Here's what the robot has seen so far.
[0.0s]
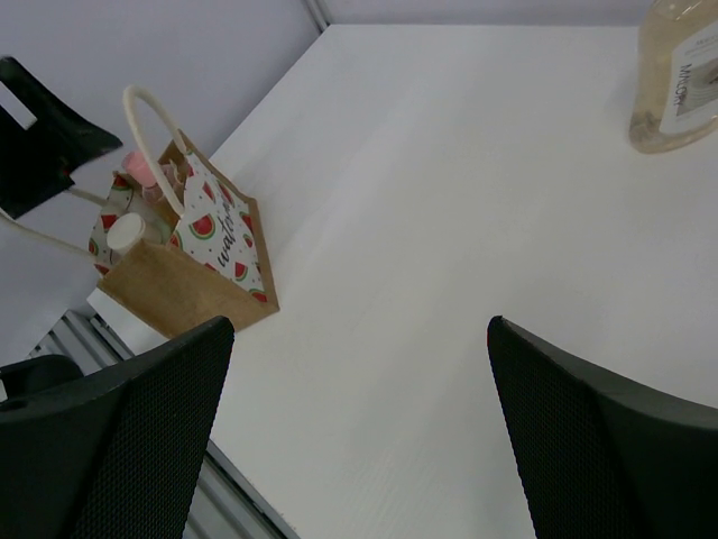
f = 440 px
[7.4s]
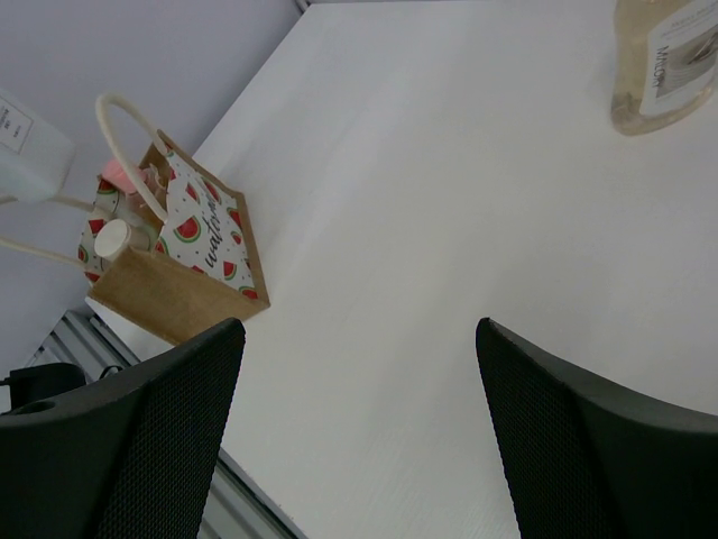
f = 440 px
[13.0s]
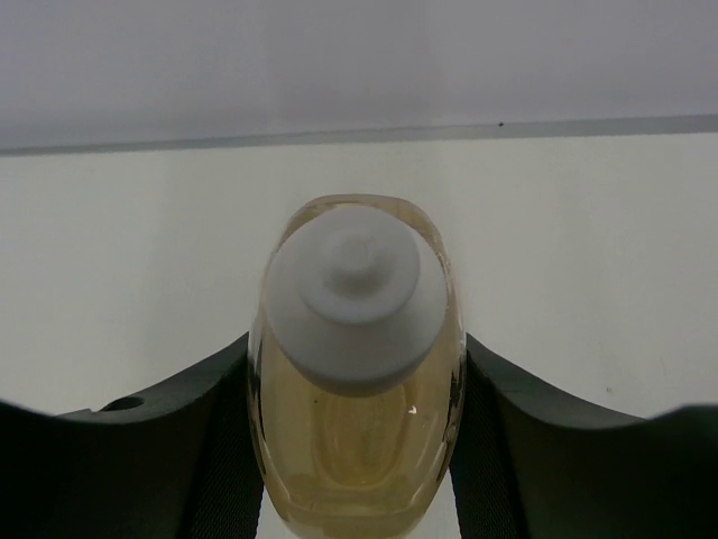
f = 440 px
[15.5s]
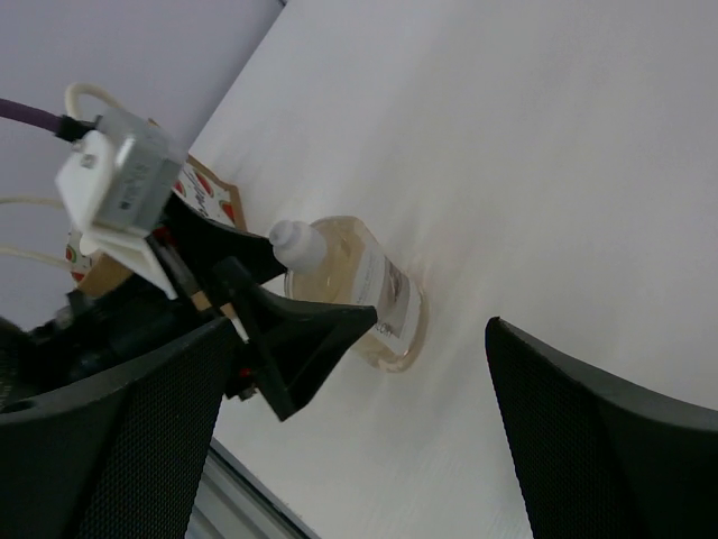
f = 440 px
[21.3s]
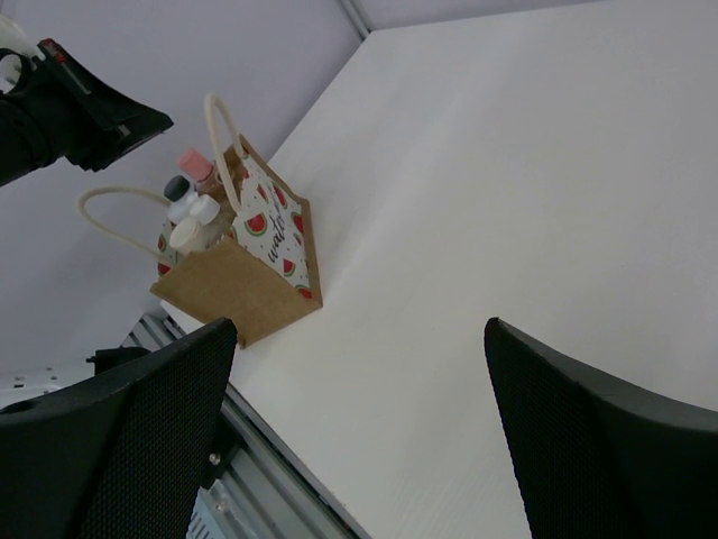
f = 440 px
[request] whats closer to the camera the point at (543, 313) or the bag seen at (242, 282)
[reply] the point at (543, 313)
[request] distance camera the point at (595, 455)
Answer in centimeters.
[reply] ~7.6 centimetres
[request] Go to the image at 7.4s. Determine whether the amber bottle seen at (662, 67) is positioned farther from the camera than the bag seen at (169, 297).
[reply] no
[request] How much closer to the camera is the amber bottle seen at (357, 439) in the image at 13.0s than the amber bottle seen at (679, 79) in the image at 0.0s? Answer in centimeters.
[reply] 27.9 centimetres
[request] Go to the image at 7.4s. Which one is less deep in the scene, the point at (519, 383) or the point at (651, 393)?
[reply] the point at (519, 383)
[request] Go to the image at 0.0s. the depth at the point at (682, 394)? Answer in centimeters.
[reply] ~33.4 centimetres
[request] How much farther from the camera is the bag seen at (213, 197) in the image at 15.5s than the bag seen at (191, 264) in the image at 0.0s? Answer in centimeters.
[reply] 12.0 centimetres
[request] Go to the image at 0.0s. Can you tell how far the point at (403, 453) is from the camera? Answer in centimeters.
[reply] ~39.5 centimetres
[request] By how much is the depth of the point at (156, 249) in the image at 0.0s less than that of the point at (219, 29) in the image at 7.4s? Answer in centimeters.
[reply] 34.3 centimetres
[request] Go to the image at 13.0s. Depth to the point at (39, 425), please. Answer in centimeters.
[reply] ~4.2 centimetres
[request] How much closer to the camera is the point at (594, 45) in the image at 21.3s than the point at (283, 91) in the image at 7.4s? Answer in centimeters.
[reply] 21.4 centimetres
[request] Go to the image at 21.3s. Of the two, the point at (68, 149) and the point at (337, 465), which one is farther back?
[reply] the point at (337, 465)
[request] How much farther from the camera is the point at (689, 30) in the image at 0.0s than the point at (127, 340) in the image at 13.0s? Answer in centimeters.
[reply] 9.8 centimetres
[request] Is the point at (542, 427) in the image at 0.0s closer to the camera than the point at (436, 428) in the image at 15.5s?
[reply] yes
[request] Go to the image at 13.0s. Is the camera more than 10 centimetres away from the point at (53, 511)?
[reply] no
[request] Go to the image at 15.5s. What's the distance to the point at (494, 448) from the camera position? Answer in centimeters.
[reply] ~33.7 centimetres
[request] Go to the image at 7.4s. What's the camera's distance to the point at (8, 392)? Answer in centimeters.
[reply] ~43.4 centimetres
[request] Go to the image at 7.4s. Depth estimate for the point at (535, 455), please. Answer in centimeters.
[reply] ~9.6 centimetres
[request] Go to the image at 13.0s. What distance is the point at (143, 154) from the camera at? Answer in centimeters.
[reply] ~30.1 centimetres
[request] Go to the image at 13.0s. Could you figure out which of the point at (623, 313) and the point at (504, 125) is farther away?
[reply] the point at (504, 125)
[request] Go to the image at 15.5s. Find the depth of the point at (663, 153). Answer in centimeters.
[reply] ~36.7 centimetres
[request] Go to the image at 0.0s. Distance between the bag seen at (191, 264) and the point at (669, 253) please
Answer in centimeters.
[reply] ~46.0 centimetres
